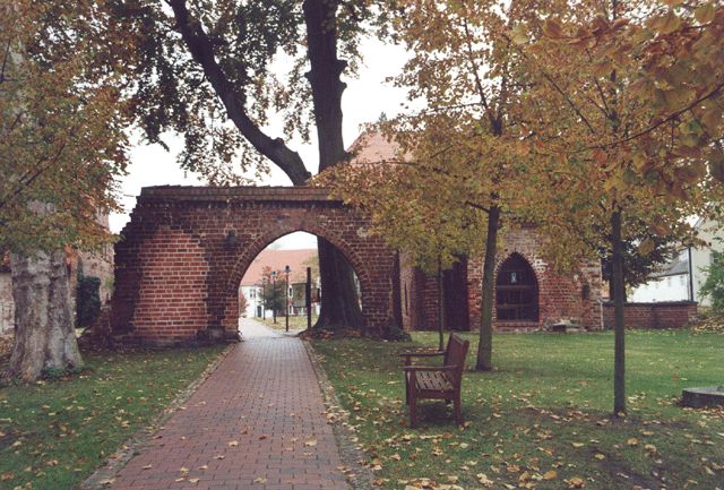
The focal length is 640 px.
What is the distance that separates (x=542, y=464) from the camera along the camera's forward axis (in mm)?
5723

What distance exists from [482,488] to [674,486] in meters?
1.60

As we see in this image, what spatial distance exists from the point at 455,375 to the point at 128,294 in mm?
11582

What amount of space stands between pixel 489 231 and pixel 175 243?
29.2ft

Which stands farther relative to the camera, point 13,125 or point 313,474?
point 13,125

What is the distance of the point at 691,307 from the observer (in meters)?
25.5

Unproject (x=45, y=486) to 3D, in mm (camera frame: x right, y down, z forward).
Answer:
(-2587, 1972, 5227)

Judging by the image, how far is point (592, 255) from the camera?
31.9 feet

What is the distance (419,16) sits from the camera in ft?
33.1

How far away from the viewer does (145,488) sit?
512 cm

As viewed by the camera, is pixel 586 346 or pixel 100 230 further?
pixel 586 346

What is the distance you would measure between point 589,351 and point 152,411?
11.2 meters

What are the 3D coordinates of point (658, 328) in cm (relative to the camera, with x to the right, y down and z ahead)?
(1180, 333, 2539)

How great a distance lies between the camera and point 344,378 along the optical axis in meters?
10.7

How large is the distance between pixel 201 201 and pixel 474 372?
8978 mm

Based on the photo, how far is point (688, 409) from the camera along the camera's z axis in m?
7.88

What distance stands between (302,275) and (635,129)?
6268 cm

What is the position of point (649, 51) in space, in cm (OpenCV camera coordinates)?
(148, -99, 328)

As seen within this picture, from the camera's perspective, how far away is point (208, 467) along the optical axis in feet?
18.4

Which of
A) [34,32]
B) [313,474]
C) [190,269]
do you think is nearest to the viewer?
[313,474]

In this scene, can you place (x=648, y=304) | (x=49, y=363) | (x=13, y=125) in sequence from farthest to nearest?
(x=648, y=304) → (x=49, y=363) → (x=13, y=125)

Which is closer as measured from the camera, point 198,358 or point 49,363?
point 49,363

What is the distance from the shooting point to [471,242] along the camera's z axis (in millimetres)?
13398
